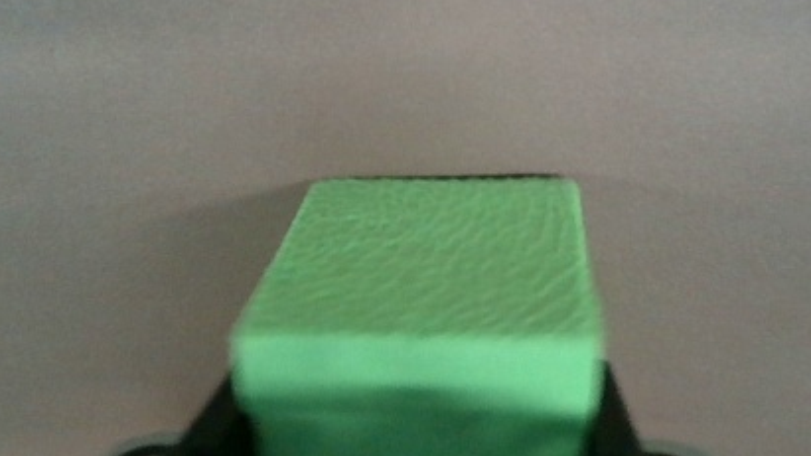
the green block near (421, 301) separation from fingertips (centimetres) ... 5
